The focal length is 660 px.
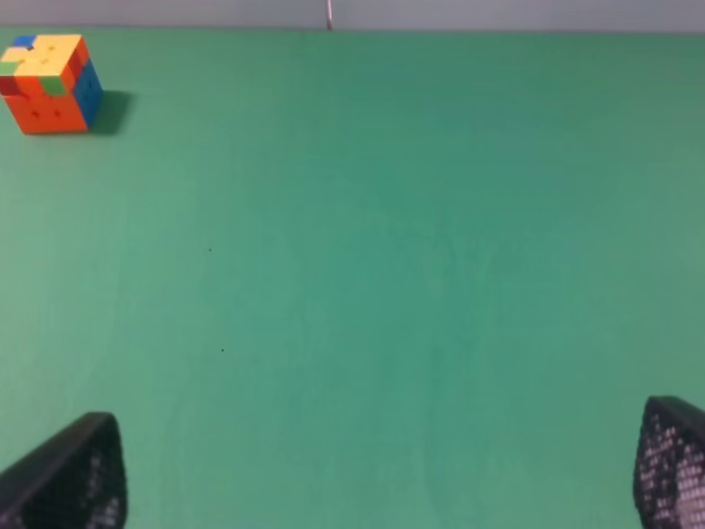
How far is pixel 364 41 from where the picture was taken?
0.64 m

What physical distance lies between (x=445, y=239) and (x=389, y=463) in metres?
0.17

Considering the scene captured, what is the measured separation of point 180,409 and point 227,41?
404 millimetres

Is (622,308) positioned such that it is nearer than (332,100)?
Yes

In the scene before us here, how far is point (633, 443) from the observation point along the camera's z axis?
1.190 feet

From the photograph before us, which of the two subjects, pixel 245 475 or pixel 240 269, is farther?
pixel 240 269

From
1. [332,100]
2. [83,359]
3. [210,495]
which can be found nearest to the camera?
[210,495]

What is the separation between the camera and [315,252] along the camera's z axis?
462mm

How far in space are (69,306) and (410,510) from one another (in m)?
0.25

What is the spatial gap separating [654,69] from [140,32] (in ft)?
1.60

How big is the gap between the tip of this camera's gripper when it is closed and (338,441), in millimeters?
257

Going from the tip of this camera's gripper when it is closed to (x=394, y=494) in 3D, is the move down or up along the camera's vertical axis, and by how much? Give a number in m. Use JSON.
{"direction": "down", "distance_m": 0.087}

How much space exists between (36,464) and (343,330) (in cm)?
32.4

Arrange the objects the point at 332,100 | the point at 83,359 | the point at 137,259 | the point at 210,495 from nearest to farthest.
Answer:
1. the point at 210,495
2. the point at 83,359
3. the point at 137,259
4. the point at 332,100

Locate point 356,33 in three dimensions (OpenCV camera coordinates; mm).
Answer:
(6, -230, 653)

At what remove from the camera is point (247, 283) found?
44.6 centimetres

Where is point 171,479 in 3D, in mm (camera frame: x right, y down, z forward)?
(-95, 112, 356)

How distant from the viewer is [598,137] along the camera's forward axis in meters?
0.54

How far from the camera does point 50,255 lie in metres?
0.47

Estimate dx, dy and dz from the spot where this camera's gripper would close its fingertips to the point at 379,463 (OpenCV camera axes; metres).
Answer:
(0.011, 0.074, 0.240)

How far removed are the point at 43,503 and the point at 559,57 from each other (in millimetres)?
615

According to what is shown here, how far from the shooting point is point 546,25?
0.65m

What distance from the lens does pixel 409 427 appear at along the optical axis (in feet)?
1.22

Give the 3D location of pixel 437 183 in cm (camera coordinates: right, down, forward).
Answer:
(6.7, -6.5, 50.7)

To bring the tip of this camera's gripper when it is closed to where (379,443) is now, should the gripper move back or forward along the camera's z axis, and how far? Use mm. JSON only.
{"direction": "forward", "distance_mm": 247}

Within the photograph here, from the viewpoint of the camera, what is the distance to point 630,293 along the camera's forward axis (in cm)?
43.1

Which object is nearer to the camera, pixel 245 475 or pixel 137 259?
pixel 245 475
